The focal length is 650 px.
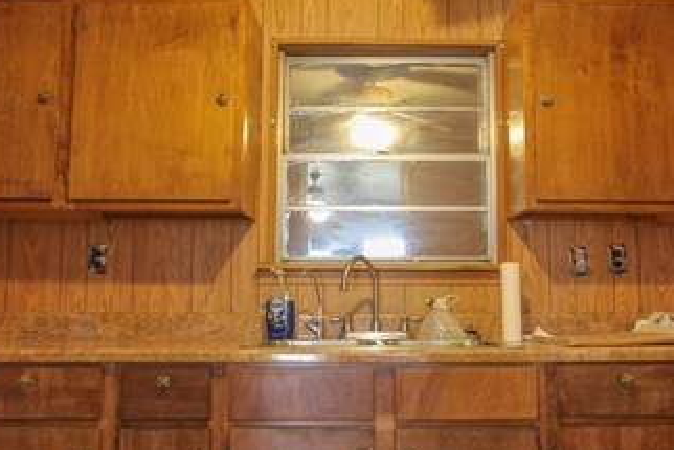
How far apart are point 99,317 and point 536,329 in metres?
1.67

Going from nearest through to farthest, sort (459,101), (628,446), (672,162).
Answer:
1. (628,446)
2. (672,162)
3. (459,101)

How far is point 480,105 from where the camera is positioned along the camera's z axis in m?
2.64

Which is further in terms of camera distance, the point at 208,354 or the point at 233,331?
the point at 233,331

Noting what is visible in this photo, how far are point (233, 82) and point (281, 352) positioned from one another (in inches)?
38.8

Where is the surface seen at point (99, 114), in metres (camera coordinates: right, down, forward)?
(-0.82, -0.38, 2.32)

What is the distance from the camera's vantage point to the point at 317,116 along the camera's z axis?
2673 mm

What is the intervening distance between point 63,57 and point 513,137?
164cm

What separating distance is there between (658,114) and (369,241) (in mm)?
1159

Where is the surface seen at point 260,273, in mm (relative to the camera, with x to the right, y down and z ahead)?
(-293, 192, 2534)

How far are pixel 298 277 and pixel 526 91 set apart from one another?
1.10m

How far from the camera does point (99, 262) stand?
254 centimetres

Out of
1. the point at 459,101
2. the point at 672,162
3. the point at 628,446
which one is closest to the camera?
the point at 628,446

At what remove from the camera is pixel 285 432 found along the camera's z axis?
185 cm

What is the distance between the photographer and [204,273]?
2.54m

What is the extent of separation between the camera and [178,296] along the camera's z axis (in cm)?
253

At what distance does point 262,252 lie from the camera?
2.54 meters

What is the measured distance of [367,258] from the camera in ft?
8.27

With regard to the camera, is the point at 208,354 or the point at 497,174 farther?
the point at 497,174

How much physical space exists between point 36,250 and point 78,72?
72 cm

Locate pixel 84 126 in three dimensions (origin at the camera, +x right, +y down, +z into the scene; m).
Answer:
(-0.87, -0.34, 2.31)

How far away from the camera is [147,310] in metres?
2.52
